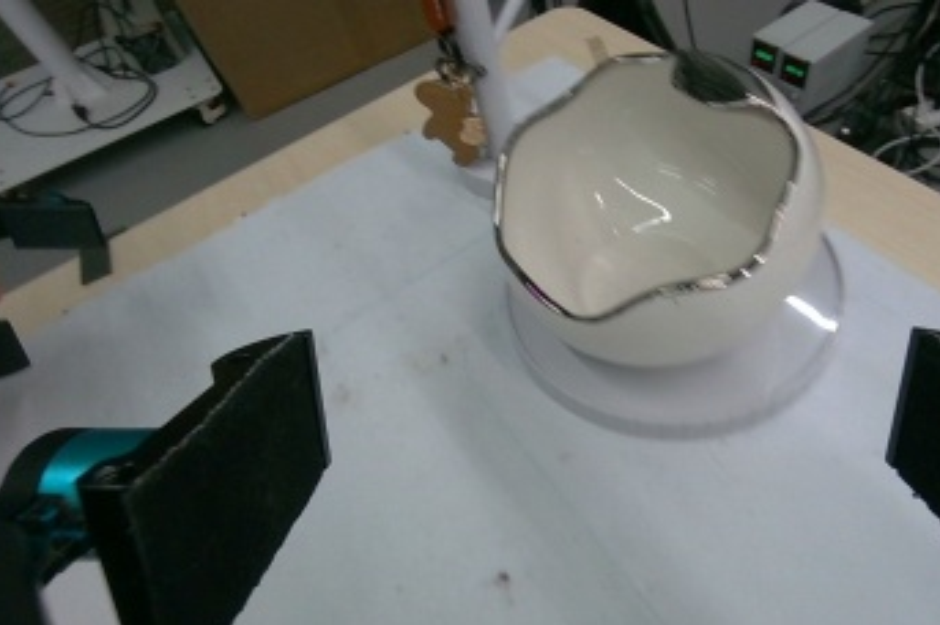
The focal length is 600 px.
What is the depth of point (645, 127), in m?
0.277
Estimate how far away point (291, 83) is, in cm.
165.2
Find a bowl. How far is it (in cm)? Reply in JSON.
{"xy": [661, 185], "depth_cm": 28.7}
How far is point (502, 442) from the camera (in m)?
0.276
